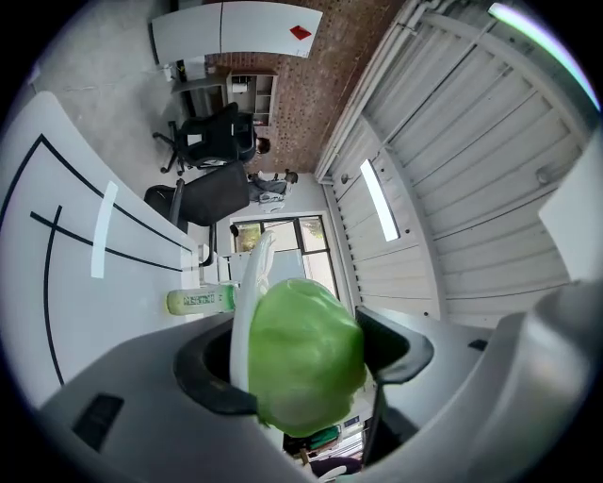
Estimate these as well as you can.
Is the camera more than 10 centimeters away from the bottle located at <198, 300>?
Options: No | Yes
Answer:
Yes
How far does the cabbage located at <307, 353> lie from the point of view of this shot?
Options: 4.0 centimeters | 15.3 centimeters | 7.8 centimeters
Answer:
7.8 centimeters
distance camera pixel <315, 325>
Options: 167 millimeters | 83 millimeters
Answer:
83 millimeters
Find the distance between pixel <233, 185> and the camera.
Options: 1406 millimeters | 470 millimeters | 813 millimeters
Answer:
813 millimeters
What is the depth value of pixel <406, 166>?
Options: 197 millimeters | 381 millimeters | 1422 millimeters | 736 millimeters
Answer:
1422 millimeters
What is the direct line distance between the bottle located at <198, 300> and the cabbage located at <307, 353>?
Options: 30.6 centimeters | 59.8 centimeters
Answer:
30.6 centimeters
